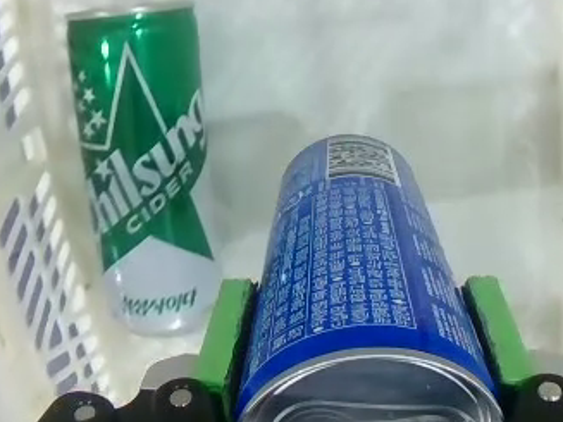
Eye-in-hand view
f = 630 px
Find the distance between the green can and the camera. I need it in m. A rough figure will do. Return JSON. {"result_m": 0.23}
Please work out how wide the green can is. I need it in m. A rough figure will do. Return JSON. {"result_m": 0.05}
